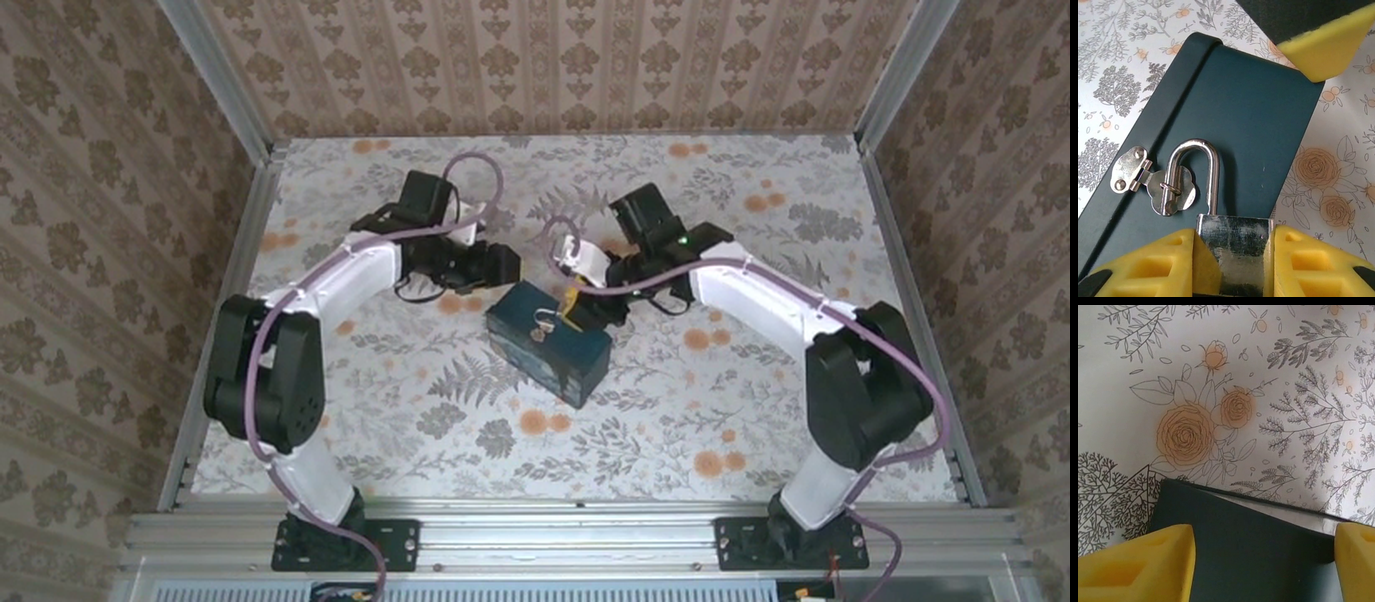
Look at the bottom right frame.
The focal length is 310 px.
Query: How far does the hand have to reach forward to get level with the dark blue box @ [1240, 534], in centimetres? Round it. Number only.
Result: 2
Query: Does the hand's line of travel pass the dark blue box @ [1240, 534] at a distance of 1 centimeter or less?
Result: no
